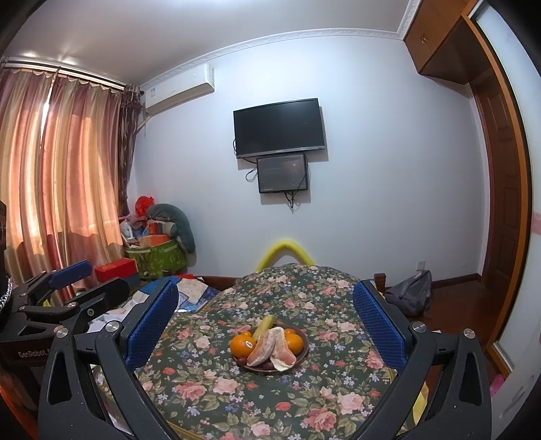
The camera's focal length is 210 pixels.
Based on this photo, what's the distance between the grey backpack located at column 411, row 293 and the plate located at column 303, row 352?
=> 4.1 feet
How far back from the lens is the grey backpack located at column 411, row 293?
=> 3.9 feet
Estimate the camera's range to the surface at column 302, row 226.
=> 5.5 feet
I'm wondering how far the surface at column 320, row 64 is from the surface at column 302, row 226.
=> 4.8 feet
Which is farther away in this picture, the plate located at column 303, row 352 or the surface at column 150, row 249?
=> The surface at column 150, row 249
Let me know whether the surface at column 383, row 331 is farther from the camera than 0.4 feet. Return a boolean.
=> False
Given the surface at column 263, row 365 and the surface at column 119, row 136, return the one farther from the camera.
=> The surface at column 119, row 136
